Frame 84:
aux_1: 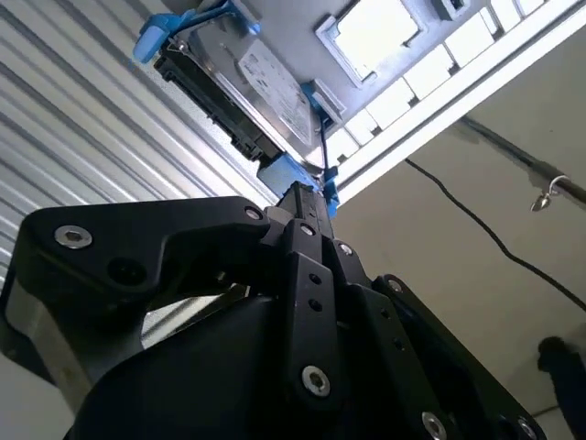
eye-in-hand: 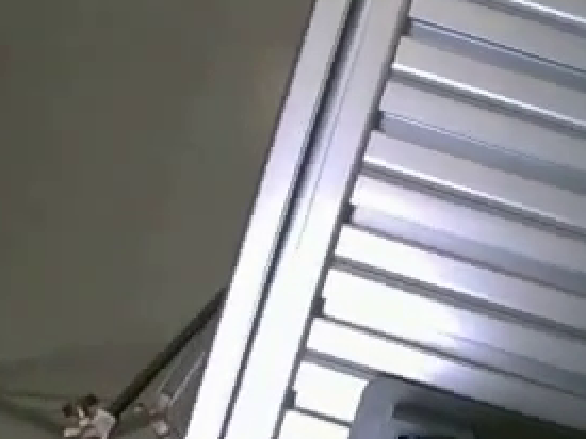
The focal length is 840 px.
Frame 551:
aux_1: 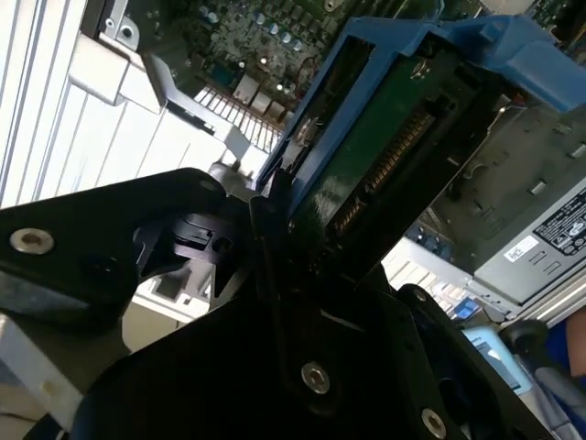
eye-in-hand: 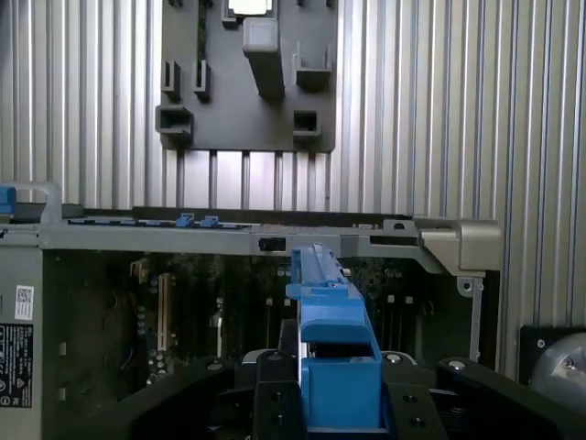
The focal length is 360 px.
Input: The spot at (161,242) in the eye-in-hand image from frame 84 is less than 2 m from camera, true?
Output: yes
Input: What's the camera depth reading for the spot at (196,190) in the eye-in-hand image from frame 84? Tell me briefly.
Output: Roughly 1.22 m from the viewpoint.
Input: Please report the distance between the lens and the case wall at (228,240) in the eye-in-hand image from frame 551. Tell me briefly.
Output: Approximately 0.26 m.
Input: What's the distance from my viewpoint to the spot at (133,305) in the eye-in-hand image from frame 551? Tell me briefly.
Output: It's 0.41 m away.
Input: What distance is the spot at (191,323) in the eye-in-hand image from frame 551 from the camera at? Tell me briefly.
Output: Looks like 0.41 m.
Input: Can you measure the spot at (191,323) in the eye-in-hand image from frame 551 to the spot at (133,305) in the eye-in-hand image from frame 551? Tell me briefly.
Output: Looks like 0.07 m.
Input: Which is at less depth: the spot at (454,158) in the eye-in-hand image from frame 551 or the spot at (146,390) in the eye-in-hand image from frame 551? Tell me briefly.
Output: I'd say the spot at (146,390) in the eye-in-hand image from frame 551.
